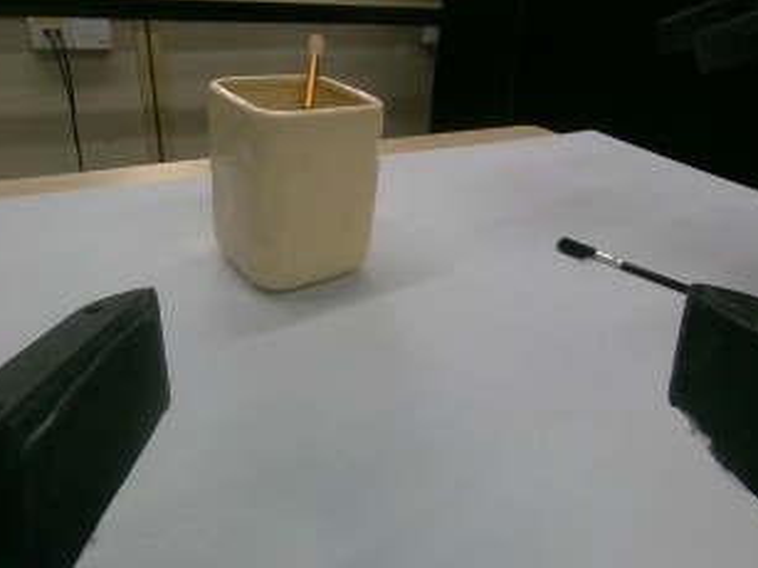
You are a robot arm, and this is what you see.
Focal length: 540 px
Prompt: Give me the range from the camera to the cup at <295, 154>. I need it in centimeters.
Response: about 27.5 cm

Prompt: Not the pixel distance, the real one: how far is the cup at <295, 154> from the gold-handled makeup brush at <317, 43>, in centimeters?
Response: about 10.7 cm

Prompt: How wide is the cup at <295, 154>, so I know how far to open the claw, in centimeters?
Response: about 9.6 cm

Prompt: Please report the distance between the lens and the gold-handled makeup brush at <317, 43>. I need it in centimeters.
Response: about 34.0 cm

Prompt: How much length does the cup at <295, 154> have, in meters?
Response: about 0.136 m

